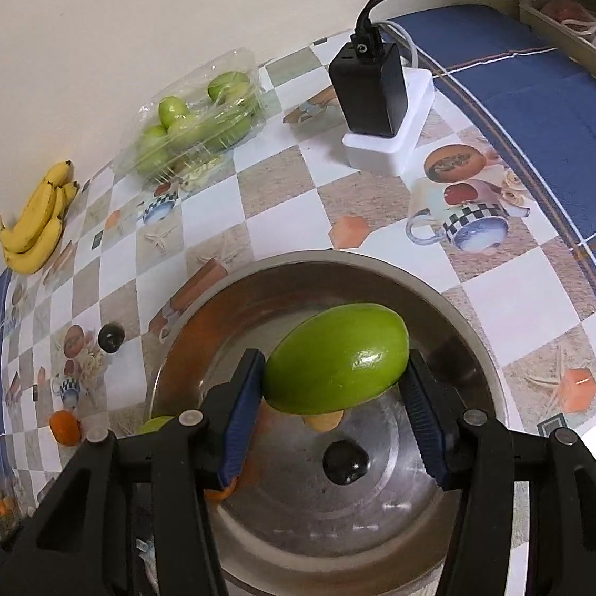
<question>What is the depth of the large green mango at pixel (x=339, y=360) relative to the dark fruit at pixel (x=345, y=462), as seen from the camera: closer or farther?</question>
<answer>Closer.</answer>
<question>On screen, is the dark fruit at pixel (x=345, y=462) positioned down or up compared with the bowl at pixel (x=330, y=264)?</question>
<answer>Down.</answer>
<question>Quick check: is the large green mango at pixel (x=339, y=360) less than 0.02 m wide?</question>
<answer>No.</answer>
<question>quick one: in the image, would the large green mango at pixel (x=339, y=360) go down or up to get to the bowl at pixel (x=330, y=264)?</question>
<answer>Up.</answer>
